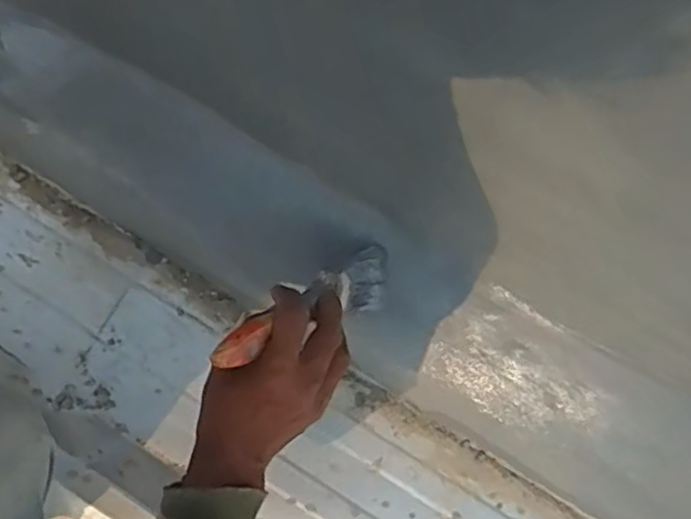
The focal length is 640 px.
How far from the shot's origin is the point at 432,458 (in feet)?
1.962

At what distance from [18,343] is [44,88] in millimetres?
255

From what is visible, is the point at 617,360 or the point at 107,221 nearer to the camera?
the point at 617,360

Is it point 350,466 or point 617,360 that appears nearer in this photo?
point 617,360

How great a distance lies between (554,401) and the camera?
20.83 inches

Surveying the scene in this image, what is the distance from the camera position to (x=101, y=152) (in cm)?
64.5

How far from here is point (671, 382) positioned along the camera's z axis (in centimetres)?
47.8

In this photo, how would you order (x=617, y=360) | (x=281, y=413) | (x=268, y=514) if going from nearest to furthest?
(x=281, y=413), (x=617, y=360), (x=268, y=514)

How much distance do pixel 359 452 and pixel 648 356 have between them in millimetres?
269

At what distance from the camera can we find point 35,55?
0.611 meters

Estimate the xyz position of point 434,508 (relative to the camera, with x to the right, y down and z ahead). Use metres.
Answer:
(0.082, 0.229, 0.587)

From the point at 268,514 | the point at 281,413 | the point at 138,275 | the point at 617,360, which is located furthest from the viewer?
the point at 138,275

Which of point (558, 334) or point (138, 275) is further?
point (138, 275)

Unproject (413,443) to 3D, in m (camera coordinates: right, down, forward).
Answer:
(0.064, 0.174, 0.602)

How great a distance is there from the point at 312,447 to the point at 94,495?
0.203 metres

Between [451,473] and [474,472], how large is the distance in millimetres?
21

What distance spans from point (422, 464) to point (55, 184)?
0.474 meters

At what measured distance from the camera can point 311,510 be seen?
589mm

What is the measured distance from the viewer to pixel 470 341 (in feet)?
1.787

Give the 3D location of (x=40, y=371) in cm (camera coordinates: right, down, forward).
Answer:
(-30.2, 11.1, 63.0)

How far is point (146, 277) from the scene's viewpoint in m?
0.651

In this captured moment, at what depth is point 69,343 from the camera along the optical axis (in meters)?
0.634

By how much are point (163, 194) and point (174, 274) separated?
0.081m
